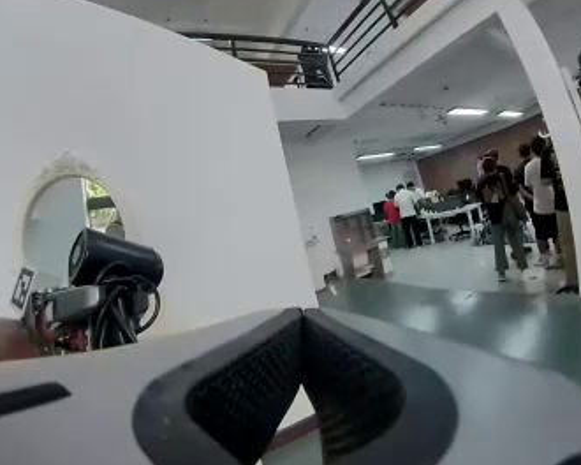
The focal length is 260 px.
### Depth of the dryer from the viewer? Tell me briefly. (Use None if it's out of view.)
About 30 centimetres.

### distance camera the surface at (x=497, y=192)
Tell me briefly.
Around 285 centimetres.

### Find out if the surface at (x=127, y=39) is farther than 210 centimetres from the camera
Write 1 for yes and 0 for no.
0

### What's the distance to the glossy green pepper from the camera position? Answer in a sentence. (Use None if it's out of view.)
None

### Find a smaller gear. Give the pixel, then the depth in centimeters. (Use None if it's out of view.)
None

